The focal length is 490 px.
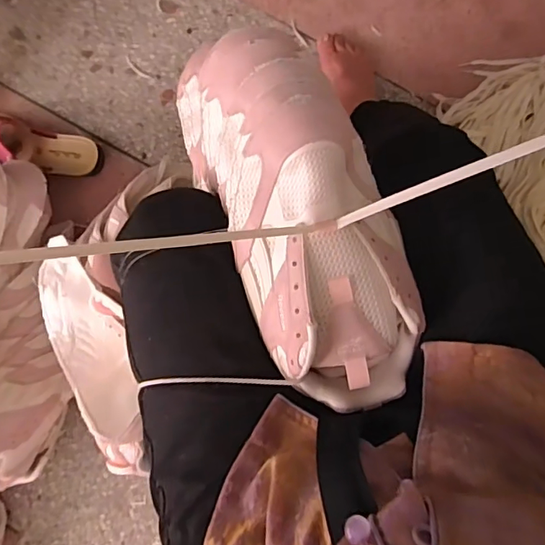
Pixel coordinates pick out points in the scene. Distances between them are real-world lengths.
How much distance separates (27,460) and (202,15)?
28.19 inches

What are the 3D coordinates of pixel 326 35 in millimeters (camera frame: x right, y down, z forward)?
(88, -386, 759)

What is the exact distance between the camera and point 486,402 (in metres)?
0.364

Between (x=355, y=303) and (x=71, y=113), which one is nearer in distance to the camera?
(x=355, y=303)

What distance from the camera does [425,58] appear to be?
31.23 inches

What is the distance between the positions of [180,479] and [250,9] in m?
0.712

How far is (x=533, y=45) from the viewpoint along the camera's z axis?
2.545 ft

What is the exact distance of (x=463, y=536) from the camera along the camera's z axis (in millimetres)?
195

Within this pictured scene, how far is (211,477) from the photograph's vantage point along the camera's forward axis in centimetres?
36.7

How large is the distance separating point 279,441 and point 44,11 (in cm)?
80.4

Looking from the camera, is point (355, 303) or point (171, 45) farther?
point (171, 45)

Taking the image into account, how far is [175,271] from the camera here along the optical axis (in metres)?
0.392

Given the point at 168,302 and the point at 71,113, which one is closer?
the point at 168,302

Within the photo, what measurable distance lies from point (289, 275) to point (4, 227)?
486mm

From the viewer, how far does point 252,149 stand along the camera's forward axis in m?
0.353

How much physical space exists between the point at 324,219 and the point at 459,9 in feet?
2.150

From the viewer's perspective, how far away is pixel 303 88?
1.134 feet

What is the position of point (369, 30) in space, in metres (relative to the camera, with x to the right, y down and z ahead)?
(0.162, -0.406, 0.778)

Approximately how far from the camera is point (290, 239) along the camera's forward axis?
354 mm

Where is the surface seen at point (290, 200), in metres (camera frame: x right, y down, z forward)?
(0.014, -0.053, 0.352)

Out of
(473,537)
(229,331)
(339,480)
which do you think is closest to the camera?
(473,537)

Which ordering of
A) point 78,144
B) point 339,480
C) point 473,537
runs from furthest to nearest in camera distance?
point 78,144, point 339,480, point 473,537

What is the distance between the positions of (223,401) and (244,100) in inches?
8.93
